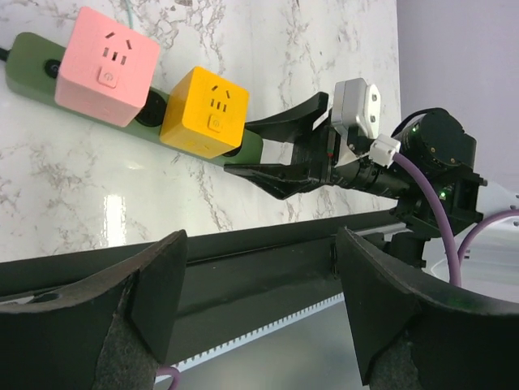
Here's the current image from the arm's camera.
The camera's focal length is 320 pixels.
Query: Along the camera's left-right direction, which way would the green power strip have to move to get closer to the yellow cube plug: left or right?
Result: right
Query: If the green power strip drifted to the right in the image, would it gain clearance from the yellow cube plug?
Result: no
